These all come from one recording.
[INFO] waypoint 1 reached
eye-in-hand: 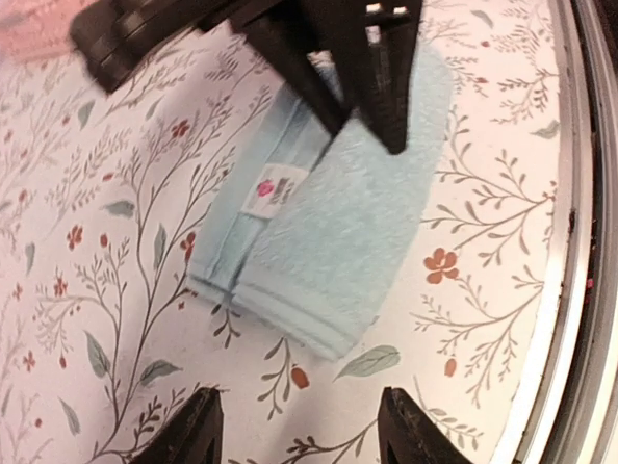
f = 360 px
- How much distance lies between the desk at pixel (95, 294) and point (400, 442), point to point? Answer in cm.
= 19
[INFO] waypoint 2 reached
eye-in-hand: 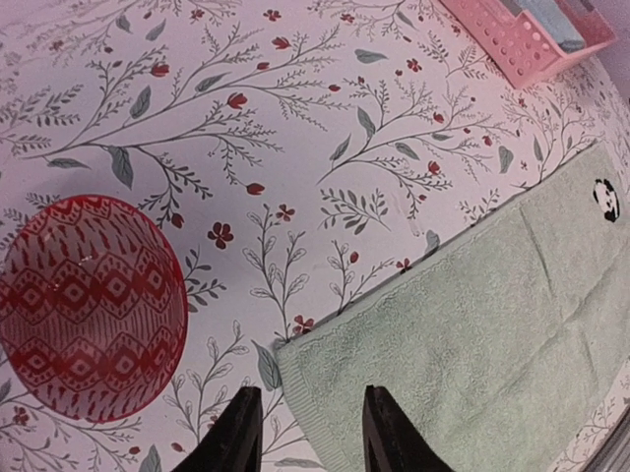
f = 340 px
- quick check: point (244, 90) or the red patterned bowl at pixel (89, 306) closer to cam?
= red patterned bowl at pixel (89, 306)
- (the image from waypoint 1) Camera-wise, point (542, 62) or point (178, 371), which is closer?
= point (178, 371)
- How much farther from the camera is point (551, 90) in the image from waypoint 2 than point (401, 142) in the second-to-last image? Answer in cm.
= 19
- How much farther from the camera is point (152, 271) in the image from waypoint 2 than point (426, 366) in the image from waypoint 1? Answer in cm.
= 3
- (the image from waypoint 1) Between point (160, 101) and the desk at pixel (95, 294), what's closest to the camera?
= desk at pixel (95, 294)
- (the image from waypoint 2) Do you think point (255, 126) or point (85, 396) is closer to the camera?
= point (85, 396)
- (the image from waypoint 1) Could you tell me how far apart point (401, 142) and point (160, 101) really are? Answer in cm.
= 19
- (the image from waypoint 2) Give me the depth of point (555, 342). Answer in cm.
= 25
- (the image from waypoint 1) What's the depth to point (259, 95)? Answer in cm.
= 22
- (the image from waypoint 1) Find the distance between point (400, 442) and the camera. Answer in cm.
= 8
